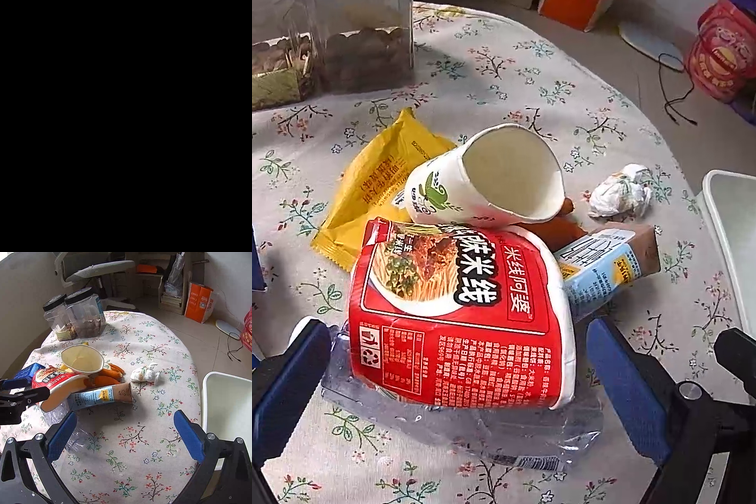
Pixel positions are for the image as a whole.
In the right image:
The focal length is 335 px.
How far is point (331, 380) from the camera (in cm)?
18.7
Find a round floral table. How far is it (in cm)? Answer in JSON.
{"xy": [412, 497], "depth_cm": 16.0}
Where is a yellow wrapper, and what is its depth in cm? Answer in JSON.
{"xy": [378, 182], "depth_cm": 23.3}
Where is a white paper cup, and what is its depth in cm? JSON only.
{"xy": [493, 177], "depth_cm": 16.4}
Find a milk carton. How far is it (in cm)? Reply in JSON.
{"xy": [612, 264], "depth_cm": 17.9}
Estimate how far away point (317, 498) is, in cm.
14.8
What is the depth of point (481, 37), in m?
0.347
